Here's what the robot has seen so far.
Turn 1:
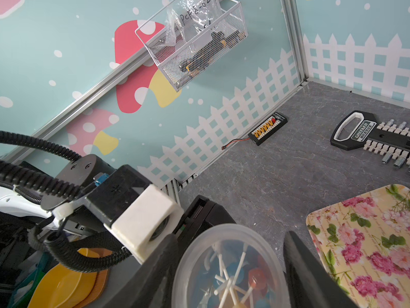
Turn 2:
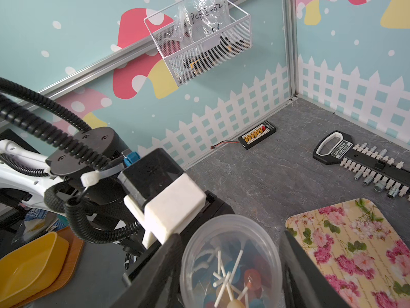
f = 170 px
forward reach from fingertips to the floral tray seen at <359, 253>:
17.9 cm
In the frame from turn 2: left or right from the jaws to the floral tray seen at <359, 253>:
right
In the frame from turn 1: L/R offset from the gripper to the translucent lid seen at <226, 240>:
0.2 cm left
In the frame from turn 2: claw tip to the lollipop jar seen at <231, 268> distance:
1.2 cm
